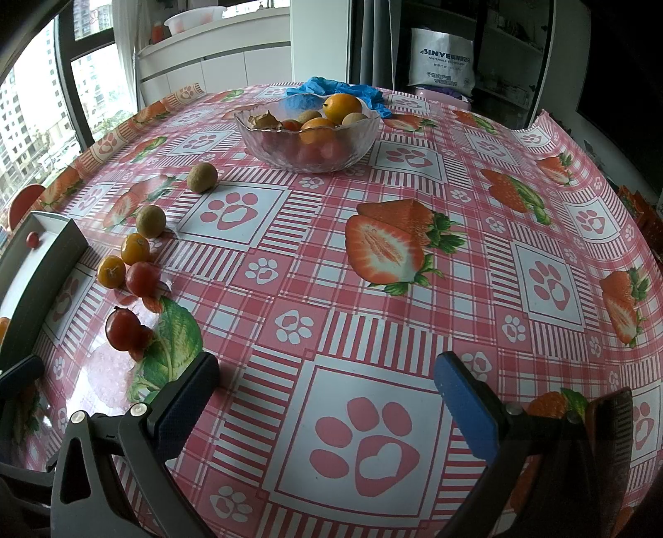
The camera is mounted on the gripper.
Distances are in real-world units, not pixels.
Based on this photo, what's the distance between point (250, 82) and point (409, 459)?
about 1556 mm
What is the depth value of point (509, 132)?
about 330 mm
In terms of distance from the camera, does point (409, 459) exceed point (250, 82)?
no
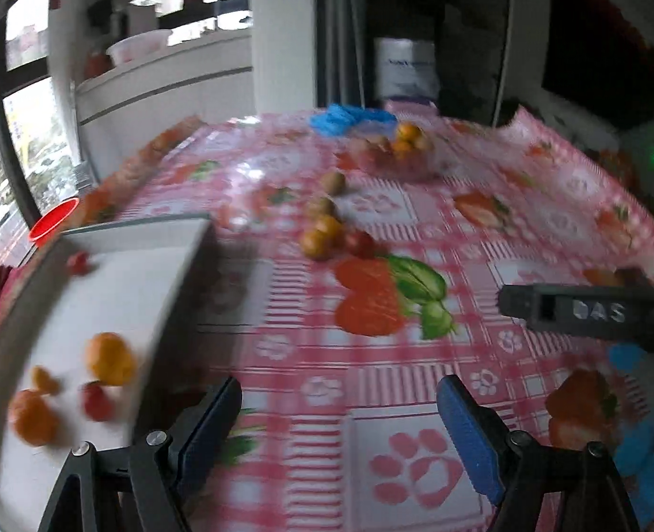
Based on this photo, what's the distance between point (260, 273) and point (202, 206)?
about 146 mm
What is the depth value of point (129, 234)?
about 240 mm
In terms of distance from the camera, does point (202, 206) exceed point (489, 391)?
yes
